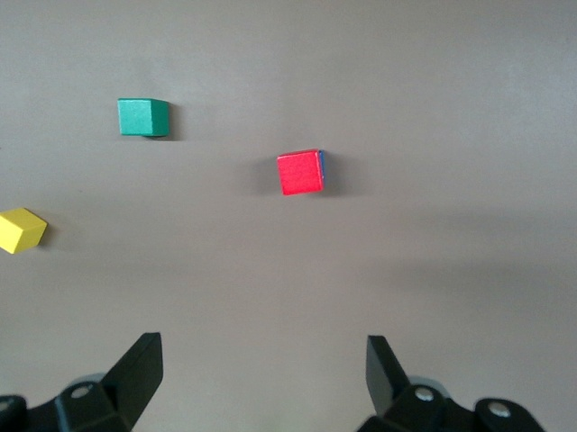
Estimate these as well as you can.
Would the test x > width / 2 evaluate to true for the green block @ x=142, y=117?
A. no
B. yes
A
With zero at the image's left edge, would a horizontal ruler reading at the red block @ x=301, y=168 exceed one at the green block @ x=142, y=117?
A. no
B. yes
B
